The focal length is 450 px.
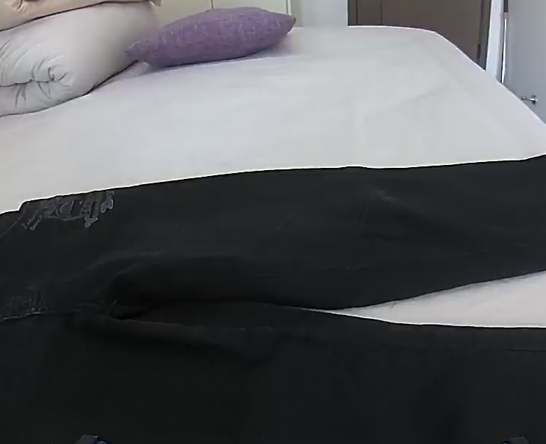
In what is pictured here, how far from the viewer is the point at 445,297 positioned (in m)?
0.335

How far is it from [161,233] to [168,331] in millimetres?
139

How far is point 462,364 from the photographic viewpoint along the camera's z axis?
0.279 meters

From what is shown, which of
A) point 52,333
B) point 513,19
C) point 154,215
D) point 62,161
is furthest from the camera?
point 513,19

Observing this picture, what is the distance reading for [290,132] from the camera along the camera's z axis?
0.619 m

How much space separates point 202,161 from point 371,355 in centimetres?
35.8

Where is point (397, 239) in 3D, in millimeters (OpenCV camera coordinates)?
(105, 13, 384)

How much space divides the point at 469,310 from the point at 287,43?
107.9 cm

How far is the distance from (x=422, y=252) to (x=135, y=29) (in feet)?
3.932

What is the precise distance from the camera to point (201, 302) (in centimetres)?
34.3

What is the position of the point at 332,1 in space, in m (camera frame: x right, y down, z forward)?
(0.337, -1.429, 2.720)

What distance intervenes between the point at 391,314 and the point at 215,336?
0.417 ft

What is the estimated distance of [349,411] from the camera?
0.851ft

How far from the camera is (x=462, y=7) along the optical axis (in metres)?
2.620

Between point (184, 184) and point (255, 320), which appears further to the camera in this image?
point (184, 184)

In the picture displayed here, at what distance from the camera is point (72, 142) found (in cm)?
74.0

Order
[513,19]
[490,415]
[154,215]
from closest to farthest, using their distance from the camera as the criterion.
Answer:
[490,415], [154,215], [513,19]

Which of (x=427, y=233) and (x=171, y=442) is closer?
(x=171, y=442)

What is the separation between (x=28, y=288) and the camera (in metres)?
0.387

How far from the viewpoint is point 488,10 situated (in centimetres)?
258.2

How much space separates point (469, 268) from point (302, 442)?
7.92 inches

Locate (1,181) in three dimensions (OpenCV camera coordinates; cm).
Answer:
(-43.4, -8.5, 65.5)
